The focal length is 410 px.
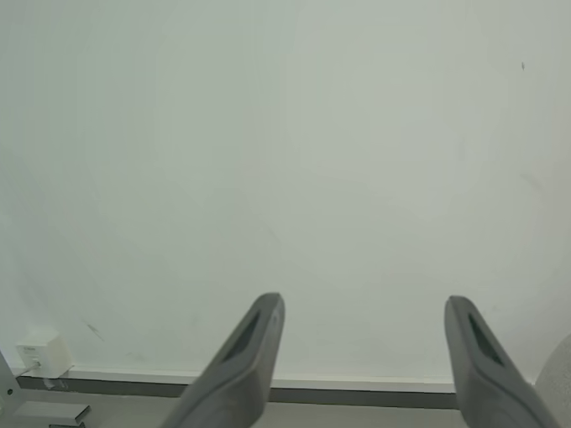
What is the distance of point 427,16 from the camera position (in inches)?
21.84

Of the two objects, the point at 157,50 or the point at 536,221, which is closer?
the point at 536,221

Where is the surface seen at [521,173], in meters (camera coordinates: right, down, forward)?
(0.338, -0.064, 0.554)

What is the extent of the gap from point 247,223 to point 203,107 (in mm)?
194

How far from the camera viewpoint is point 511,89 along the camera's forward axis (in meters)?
0.53

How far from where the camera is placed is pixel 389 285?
0.68m

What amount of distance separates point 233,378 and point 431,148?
0.58 meters

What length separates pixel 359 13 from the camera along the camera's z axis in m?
0.59

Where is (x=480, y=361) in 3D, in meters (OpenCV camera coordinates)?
(0.039, 0.030, 0.074)

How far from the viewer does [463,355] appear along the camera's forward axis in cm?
7.9

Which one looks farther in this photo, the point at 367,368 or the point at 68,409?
the point at 68,409

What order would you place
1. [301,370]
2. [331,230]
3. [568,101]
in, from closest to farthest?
[568,101], [331,230], [301,370]

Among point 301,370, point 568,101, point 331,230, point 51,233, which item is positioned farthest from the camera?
point 51,233

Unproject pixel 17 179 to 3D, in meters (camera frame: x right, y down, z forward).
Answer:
(-0.499, -0.059, 0.894)

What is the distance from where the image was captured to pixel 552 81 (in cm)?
51.3

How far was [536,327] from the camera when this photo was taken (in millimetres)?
599

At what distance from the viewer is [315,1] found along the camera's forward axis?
23.88 inches

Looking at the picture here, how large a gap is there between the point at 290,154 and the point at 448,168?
0.813 ft

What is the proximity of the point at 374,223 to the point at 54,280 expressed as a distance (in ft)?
2.29

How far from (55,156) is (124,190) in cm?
14.1

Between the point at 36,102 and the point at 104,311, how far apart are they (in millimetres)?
408

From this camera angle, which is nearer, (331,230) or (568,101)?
(568,101)

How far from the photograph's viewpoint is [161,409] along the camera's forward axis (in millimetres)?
899
